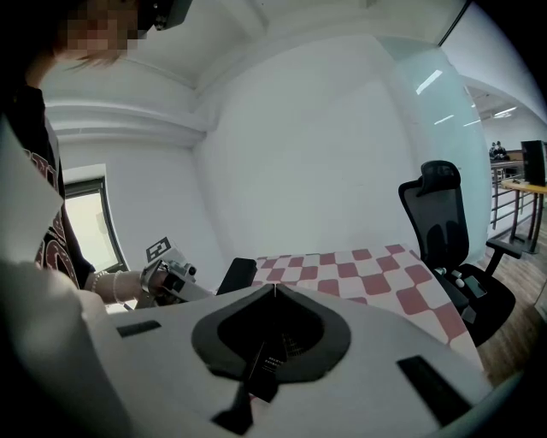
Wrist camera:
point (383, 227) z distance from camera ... 85.3 centimeters
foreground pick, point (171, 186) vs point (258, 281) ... point (258, 281)
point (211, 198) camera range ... 146.4 centimeters
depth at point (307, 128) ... 89.3 centimeters
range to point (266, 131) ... 102.1 centimeters
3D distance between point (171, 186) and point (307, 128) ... 145.6 centimeters
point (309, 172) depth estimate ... 98.1 centimeters
